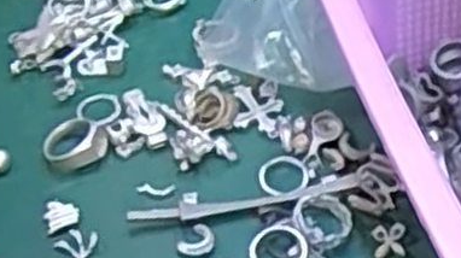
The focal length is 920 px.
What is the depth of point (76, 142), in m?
0.403
